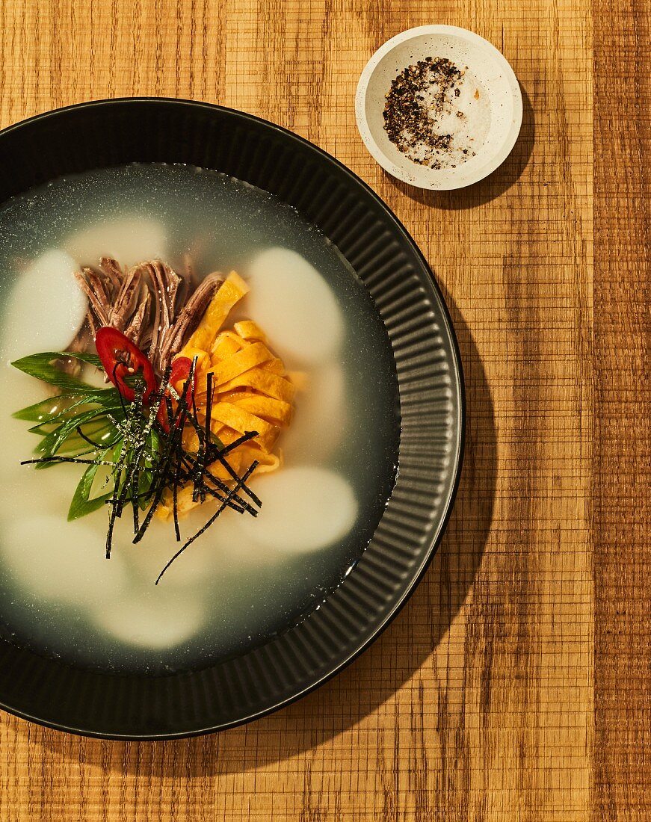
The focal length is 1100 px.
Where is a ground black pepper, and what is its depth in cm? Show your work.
Pixel: (422, 110)
Edge pixels: (417, 162), (428, 57)
Apparent span = √((428 - 417)² + (162 - 57)²) = 106 px
True span ≈ 3.6 cm
Depth = focal length · true span / apparent span = 1100 · 3.6 / 106 = 37.4 cm
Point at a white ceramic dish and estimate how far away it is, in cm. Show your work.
Pixel: (482, 75)
Edge pixels: (360, 78), (519, 128)
Apparent span = √((519 - 360)² + (128 - 78)²) = 167 px
True span ≈ 5.6 cm
Depth = focal length · true span / apparent span = 1100 · 5.6 / 167 = 36.9 cm
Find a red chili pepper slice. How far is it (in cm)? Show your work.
Pixel: (174, 382)
Edge pixels: (163, 427), (187, 356)
Apparent span = √((187 - 163)² + (427 - 356)²) = 75 px
True span ≈ 2.4 cm
Depth = focal length · true span / apparent span = 1100 · 2.4 / 75 = 35.2 cm
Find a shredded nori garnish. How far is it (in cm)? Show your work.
Pixel: (164, 459)
Edge pixels: (43, 435), (261, 502)
Apparent span = √((261 - 43)² + (502 - 435)²) = 228 px
True span ≈ 7.3 cm
Depth = focal length · true span / apparent span = 1100 · 7.3 / 228 = 35.2 cm
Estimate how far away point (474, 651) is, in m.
0.37
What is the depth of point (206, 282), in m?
0.36
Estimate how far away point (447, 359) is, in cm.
35.0
